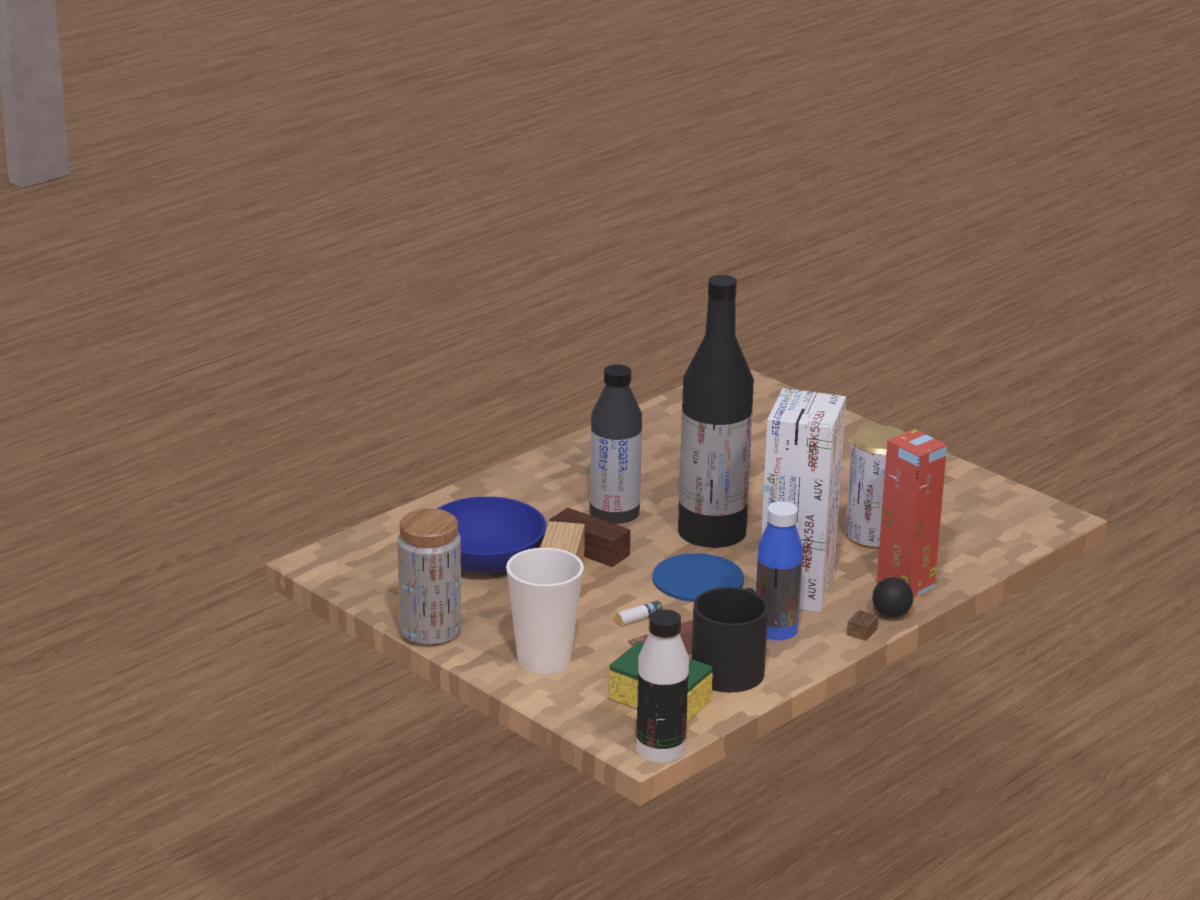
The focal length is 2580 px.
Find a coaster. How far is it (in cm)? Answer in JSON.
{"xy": [695, 575], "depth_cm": 275.3}
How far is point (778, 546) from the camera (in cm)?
259.9
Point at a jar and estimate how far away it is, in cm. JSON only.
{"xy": [429, 577], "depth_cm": 258.1}
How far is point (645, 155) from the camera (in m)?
5.995
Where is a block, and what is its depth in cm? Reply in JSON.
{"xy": [599, 537], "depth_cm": 276.8}
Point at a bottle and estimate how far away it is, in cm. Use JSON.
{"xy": [716, 429], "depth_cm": 275.0}
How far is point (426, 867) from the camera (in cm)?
353.1
